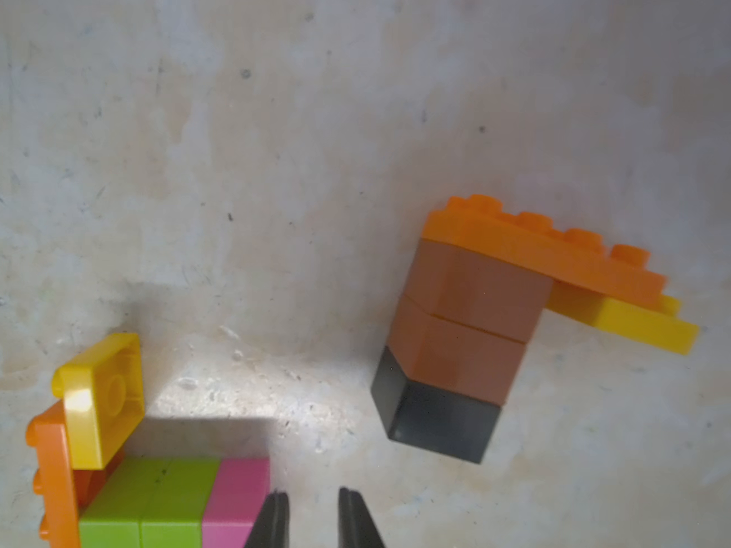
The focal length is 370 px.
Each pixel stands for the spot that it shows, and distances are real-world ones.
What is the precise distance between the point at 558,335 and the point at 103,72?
0.178m

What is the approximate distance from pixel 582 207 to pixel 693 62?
0.053m

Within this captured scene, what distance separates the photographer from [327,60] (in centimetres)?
12.1

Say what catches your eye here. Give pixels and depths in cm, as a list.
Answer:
- standing build (465,339): 11.1 cm

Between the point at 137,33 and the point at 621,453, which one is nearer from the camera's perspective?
the point at 137,33

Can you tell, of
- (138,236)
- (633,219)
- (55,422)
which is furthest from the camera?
(633,219)

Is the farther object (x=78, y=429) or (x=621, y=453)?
(x=621, y=453)

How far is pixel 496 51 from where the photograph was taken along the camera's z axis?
130 millimetres

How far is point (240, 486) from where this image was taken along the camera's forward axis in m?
0.126

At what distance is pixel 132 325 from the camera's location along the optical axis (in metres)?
0.125

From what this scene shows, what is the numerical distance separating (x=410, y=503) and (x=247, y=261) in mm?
113

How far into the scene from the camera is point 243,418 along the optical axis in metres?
0.137

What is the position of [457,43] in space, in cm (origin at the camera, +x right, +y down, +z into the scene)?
(2.8, -6.9, 12.7)

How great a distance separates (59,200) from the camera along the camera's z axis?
11.4 centimetres

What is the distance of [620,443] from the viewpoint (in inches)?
6.38

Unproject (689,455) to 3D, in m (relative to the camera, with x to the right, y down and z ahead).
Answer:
(0.128, 0.068, 0.167)

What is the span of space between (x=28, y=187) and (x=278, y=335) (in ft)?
0.317

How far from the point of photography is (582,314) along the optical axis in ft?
0.396
